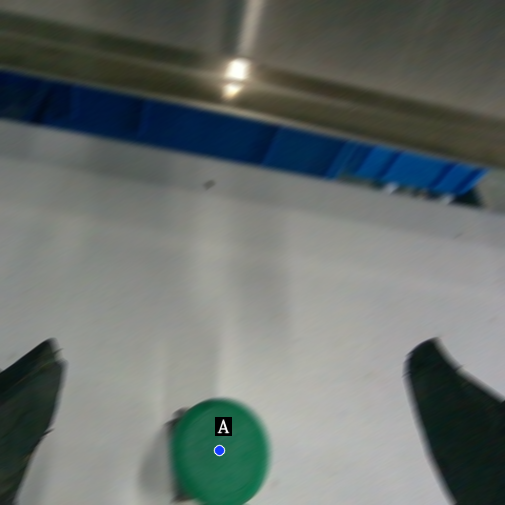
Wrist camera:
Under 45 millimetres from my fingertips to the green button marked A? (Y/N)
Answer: N.
